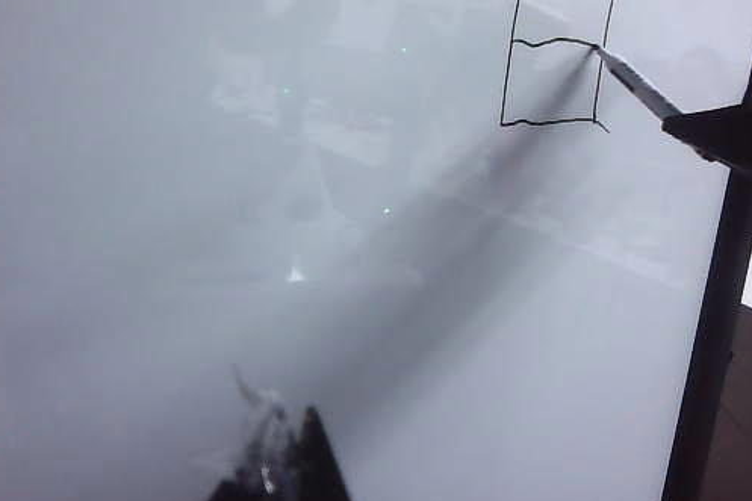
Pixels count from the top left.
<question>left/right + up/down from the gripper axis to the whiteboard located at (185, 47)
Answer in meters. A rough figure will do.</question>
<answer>0.10 meters to the left, 0.07 meters down</answer>
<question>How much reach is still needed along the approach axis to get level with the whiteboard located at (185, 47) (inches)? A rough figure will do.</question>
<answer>14 inches</answer>
